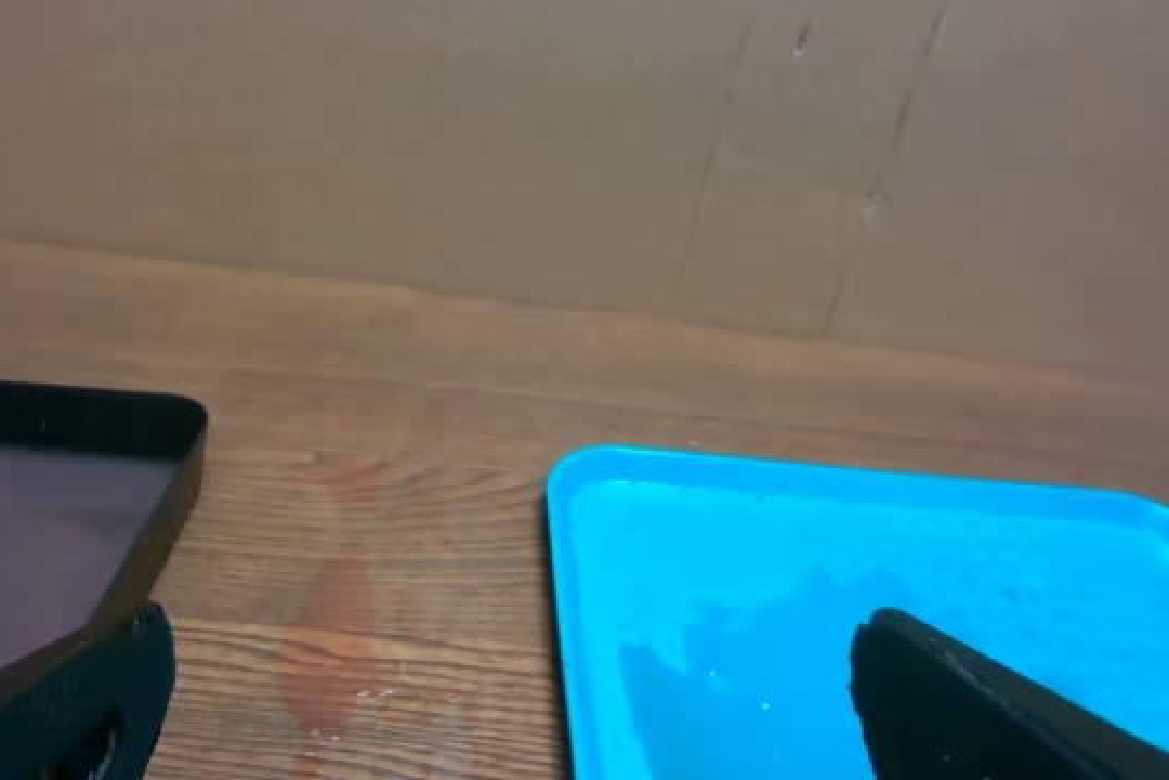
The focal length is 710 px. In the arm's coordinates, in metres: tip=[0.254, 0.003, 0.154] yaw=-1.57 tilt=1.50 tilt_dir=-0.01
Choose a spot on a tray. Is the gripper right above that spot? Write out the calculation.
Tray: pixel (860, 586)
Spot straight below the gripper: below the picture
Error right in the picture ~ 0.203 m
Error up in the picture ~ 0.196 m
Picture right, in the arm's axes = (cos(yaw), sin(yaw)) = (cos(-1.57), sin(-1.57)) = (0.001, -1.000)
Picture up, in the arm's axes = (-sin(yaw), cos(yaw)) = (1.000, 0.001)
Move = error right * picture right + error up * picture up = 0.203 * (0.001, -1.000) + 0.196 * (1.000, 0.001) = (0.196, -0.203) m
New position = tip + move = (0.254, 0.003) + (0.196, -0.203) = (0.450, -0.200) m
Length of the move = sqrt(0.196**2 + (-0.203)**2) = 0.282 m
Lined up (within 0.02 m)? 0.282 >= 0.02, so no
